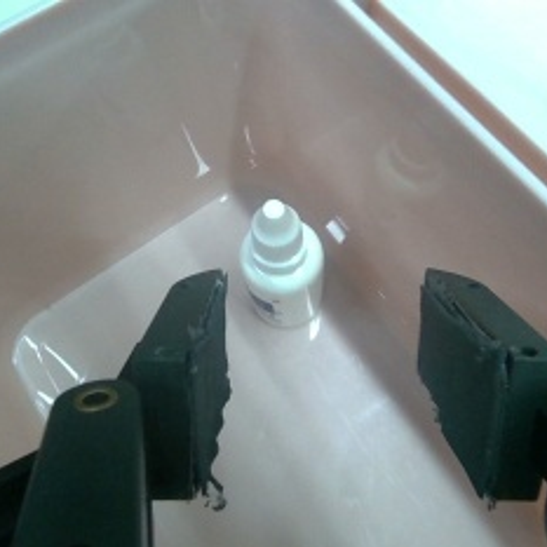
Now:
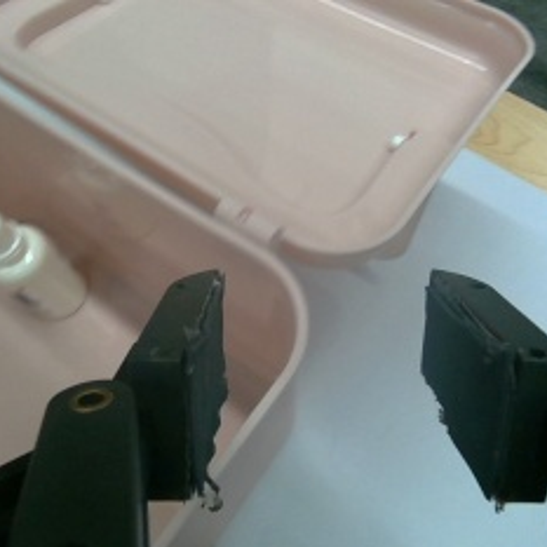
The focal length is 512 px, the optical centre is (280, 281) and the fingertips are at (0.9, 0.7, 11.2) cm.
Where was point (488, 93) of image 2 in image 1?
out of view
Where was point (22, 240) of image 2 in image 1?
[305, 249]
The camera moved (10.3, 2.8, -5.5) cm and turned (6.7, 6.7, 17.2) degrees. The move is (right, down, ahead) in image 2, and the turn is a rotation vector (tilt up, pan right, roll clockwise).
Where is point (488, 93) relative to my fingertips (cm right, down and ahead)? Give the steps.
Match in image 1: out of view, so can't triangulate
Depth: about 21.3 cm
Right of the camera = (x - centre x) * depth / focal length = (488 - 280) * 21.3 / 512 = 8.7 cm
Down from the camera = (y - centre y) * depth / focal length = (93 - 281) * 21.3 / 512 = -7.8 cm
From the fingertips = (right, down, depth) - fingertips = (8.7, -7.8, 21.3) - (0.9, 0.7, 11.2) = (7.8, -8.5, 10.1) cm
Is that point where the fingertips would close? no
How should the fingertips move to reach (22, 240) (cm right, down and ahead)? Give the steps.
Match in image 1: (305, 249)
Lens distortion: small
Without the rotation = (305, 249) rotated by (-6.7, -6.7, -17.2) degrees = (244, 311)
Shift in x = 244 - 22 = 222 px
Pixels from centre = 244 - 280 = -36 px
Depth = (focal length * move right - pixels from centre * move ahead) / shift = (512 * 10.3 - (-36) * (-5.5)) / 222 = (5273.6 - 198) / 222 = 5075.6 / 222 = 22.9 cm
Right of the camera = (x - centre x) * depth / focal length = (22 - 280) * 22.9 / 512 = -11.5 cm
Down from the camera = (y - centre y) * depth / focal length = (240 - 281) * 22.9 / 512 = -1.8 cm
From the fingertips = (right, down, depth) - fingertips = (-11.5, -1.8, 22.9) - (0.9, 0.7, 11.2) = (-12.4, -2.5, 11.7) cm
Is that point where the fingertips would close? no
